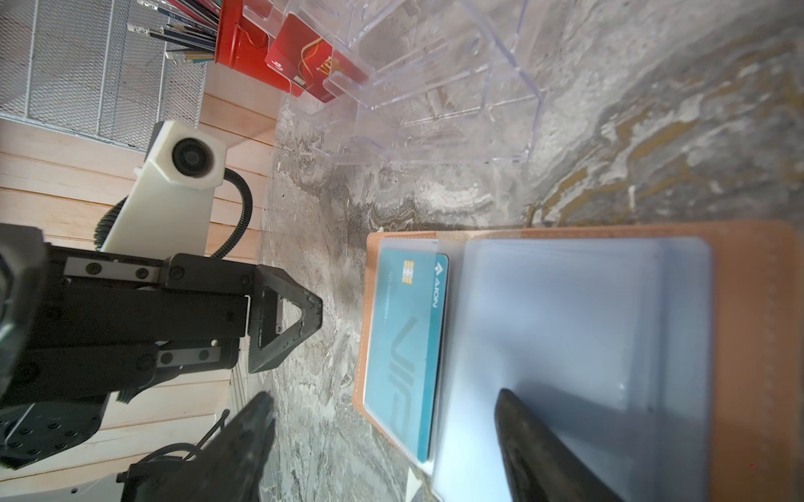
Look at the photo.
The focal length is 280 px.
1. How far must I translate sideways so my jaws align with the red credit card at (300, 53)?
6.0 cm left
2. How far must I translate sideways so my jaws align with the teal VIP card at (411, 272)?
1.2 cm right
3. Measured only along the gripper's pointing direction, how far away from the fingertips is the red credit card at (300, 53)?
16.1 cm
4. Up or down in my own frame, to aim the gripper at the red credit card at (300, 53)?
up
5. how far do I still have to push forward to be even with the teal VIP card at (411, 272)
6.3 cm
